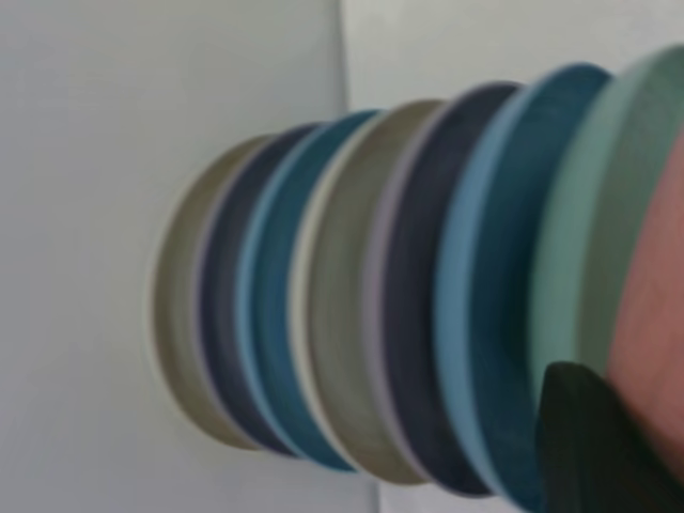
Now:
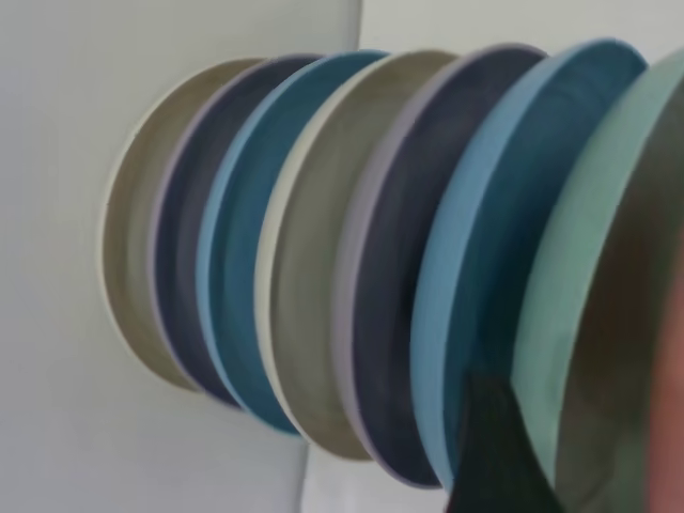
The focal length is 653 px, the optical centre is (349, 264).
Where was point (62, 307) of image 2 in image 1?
[123, 394]
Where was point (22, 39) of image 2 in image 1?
[45, 163]
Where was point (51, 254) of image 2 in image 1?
[105, 349]
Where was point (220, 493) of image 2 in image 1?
out of view
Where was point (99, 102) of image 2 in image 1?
[122, 203]
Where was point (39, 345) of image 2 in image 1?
[109, 434]
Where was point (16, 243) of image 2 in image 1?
[73, 345]
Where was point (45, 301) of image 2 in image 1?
[108, 393]
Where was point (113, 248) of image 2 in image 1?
[161, 333]
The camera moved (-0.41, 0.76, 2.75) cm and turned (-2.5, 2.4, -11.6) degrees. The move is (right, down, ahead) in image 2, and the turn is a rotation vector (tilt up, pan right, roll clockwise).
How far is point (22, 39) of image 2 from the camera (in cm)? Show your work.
In image 1: (45, 163)
Lens distortion: small
With the camera's turn undone = (45, 163) rotated by (2.5, -2.4, 11.6) degrees = (38, 68)
Shift in y = 68 - 39 = 29 px
Pixels from centre = 68 - 264 = -196 px
Depth = (focal length * move down - pixels from centre * move ahead) / shift = (653 * 0.76 - (-196) * 2.75) / 29 = (496.28 - (-539)) / 29 = 1035.28 / 29 = 35.7 cm
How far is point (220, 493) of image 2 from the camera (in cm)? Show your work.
In image 1: out of view, so can't triangulate
Depth: about 49.5 cm
